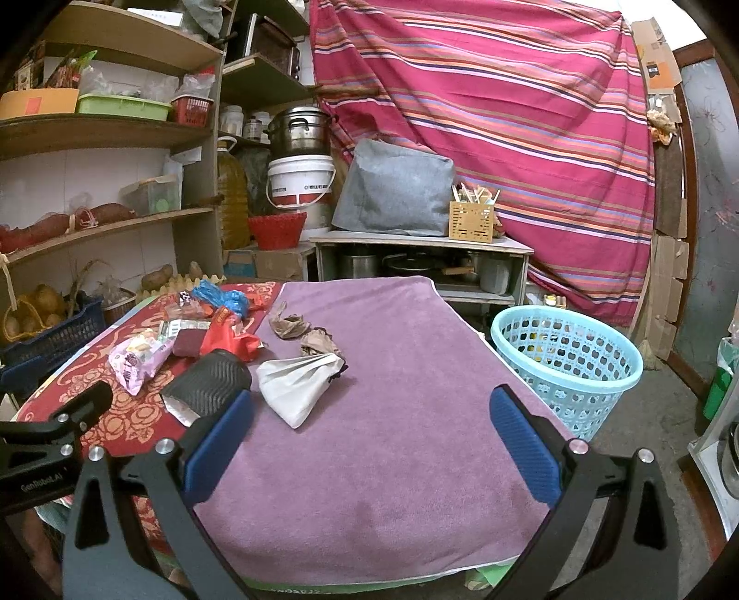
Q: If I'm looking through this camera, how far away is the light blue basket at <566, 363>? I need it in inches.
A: about 17.0 inches
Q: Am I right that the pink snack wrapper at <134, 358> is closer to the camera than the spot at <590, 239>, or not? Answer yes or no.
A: yes
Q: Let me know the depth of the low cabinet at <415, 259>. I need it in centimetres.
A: about 105.5 centimetres
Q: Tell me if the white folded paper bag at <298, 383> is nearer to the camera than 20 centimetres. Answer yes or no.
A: no
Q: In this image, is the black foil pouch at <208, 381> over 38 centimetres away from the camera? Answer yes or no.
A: no
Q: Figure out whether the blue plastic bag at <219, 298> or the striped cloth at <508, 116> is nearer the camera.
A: the blue plastic bag
